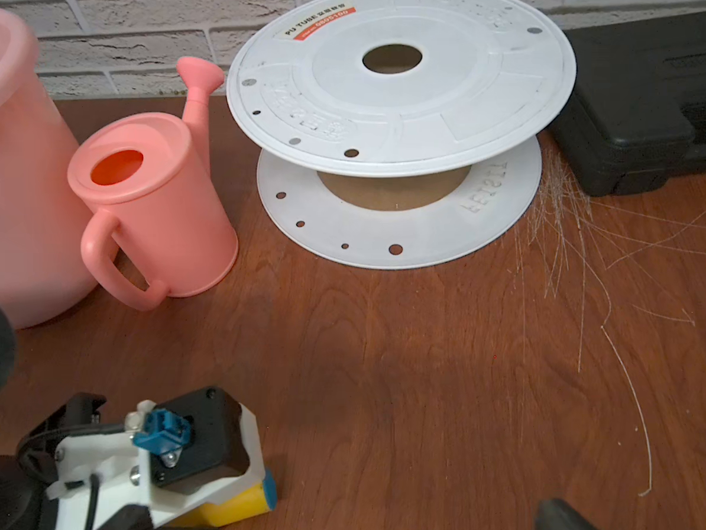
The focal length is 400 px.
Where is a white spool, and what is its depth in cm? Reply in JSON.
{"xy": [401, 79], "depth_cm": 34.6}
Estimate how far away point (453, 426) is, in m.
0.28
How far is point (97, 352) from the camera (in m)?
0.35
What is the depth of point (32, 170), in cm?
30.4
